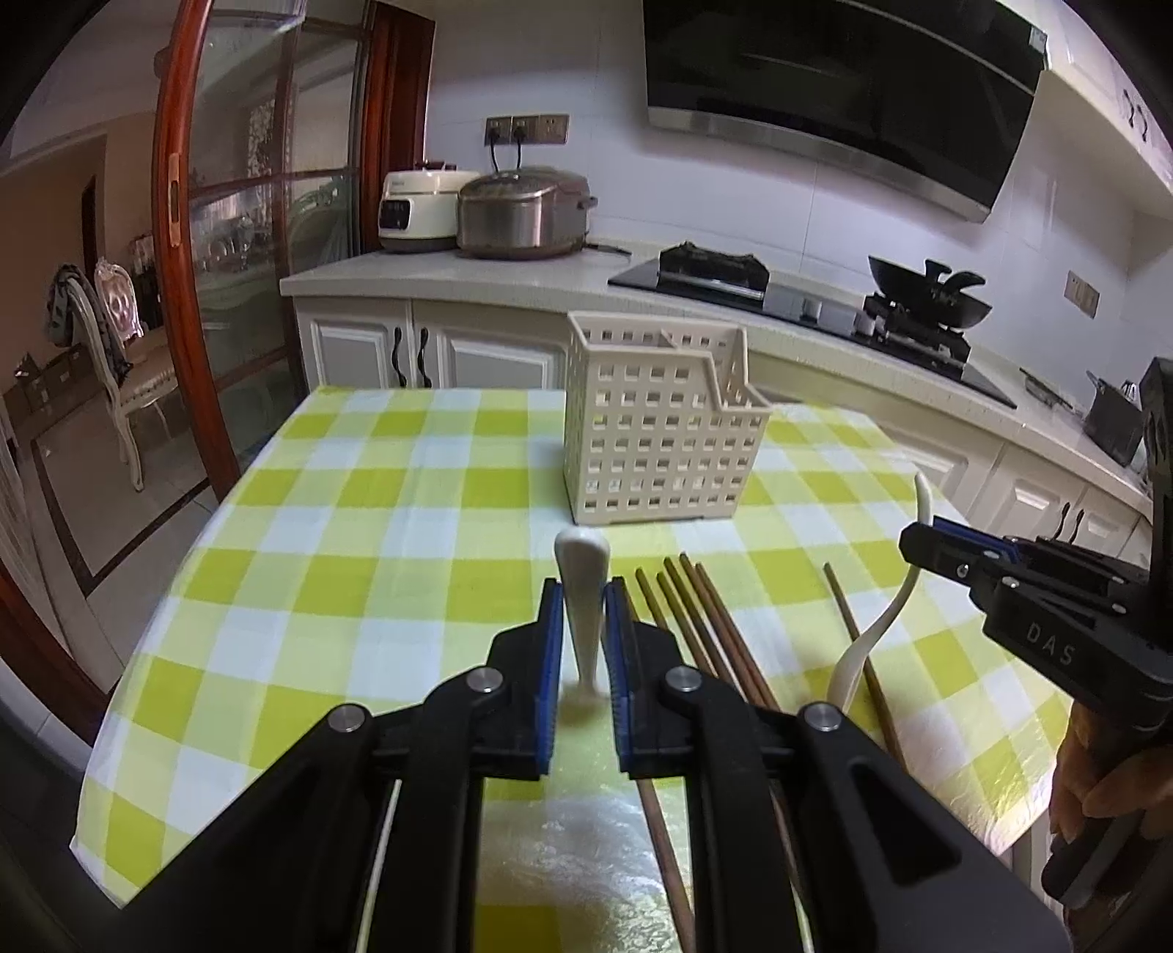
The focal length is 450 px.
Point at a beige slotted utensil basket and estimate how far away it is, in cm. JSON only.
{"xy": [660, 426], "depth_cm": 30.5}
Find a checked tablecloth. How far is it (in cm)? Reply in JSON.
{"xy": [352, 514], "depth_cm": 33.8}
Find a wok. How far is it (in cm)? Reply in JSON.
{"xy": [932, 290], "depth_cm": 59.5}
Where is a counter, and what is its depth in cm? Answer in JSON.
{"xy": [440, 276], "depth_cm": 72.7}
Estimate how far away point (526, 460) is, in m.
0.422
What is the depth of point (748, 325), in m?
0.587
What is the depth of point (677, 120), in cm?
81.6
